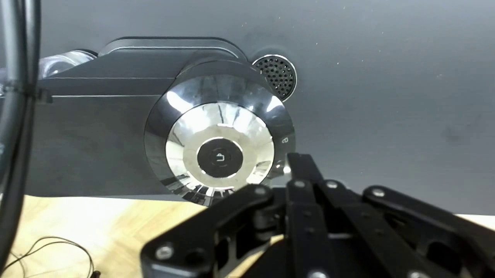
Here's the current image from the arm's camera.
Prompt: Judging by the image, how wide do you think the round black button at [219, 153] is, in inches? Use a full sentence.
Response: The true width of the round black button at [219, 153] is 1.5 in.

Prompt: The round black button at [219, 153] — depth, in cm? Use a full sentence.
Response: From where the picture was taken, the round black button at [219, 153] is about 24.6 cm away.

